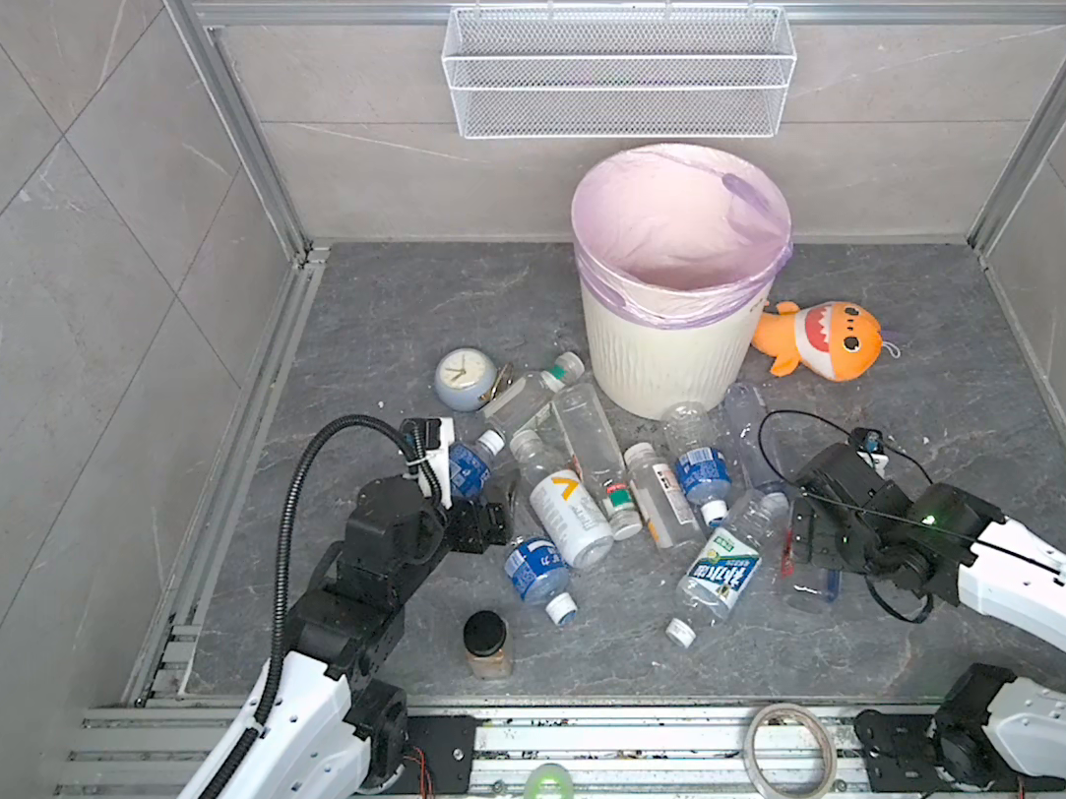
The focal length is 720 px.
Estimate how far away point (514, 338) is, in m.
1.106
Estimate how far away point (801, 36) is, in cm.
98.5
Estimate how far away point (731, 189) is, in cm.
94.4
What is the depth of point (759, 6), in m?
0.914
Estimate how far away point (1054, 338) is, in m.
1.107
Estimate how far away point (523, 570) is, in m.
0.821
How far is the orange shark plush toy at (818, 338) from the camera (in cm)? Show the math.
Edge pixels: (816, 376), (819, 301)
Physical size ≈ 10.6 cm
Size in the image = sqrt((819 - 816)^2 + (376 - 301)^2) = 75 px
Depth = focal length * physical size / size in the image = 720 * 10.6 / 75 = 101.8 cm
